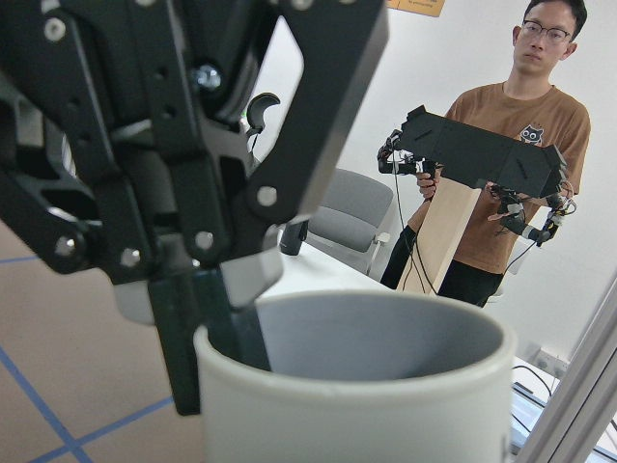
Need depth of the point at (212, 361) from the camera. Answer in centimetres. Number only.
10
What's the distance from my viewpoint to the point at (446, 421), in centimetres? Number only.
9
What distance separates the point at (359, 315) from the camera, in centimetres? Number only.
17
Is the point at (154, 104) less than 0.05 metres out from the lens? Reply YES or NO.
NO
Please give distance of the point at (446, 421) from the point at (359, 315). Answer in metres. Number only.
0.08
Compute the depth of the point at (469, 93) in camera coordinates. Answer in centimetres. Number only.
168
